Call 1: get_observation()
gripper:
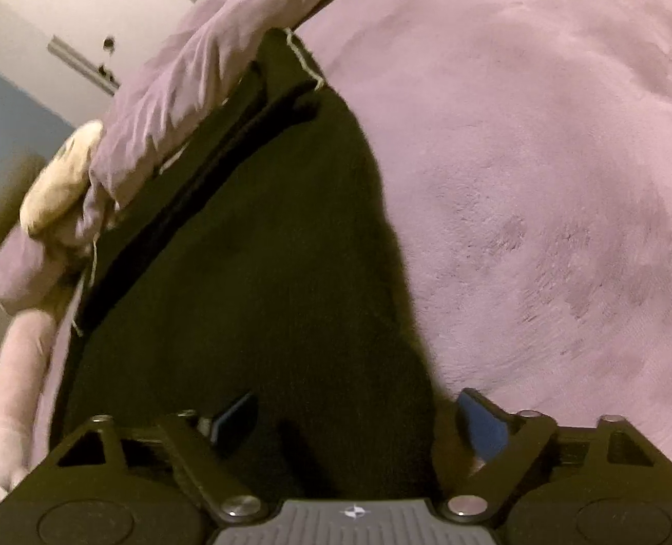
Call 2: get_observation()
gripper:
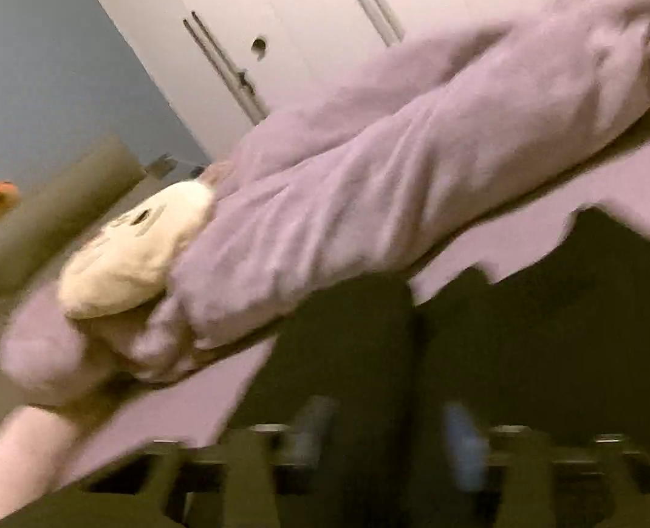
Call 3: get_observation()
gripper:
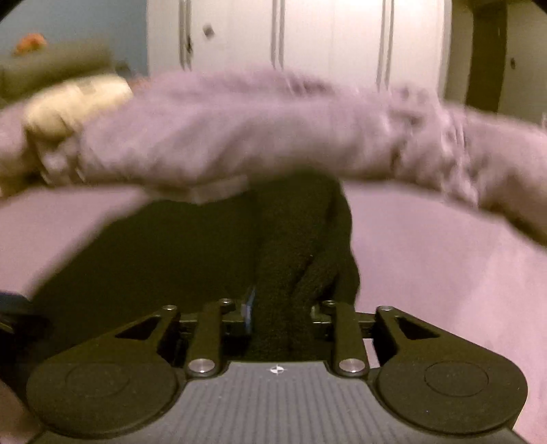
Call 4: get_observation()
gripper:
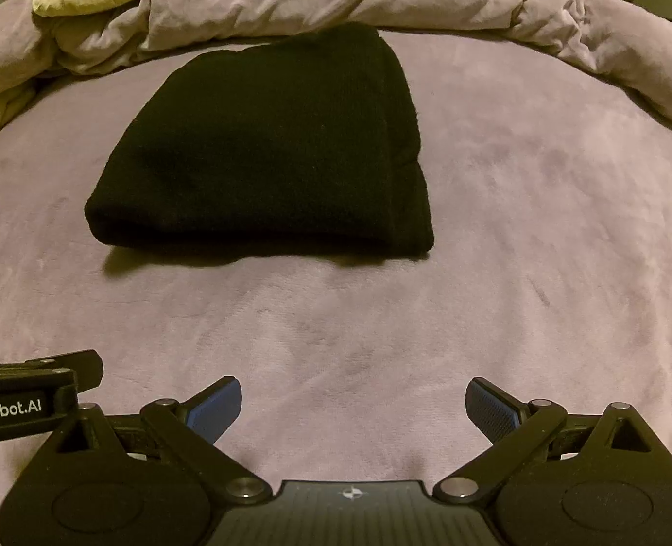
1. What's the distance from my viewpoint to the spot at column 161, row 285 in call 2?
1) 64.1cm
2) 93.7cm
1
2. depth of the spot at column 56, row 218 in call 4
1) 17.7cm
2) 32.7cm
2
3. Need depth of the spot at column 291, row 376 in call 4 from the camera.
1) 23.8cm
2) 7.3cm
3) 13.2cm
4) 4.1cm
1
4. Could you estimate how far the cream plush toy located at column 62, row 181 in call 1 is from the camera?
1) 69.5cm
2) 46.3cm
1
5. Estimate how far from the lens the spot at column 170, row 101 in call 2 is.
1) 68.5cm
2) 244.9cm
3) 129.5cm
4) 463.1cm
2
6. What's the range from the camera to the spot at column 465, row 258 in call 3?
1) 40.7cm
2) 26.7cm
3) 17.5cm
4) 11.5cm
2
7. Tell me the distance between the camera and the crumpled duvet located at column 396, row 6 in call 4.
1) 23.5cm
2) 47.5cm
2
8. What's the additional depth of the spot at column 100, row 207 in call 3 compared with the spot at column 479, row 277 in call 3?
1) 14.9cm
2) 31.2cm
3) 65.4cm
1
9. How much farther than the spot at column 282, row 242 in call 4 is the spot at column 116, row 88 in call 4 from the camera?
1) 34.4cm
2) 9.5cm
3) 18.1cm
3
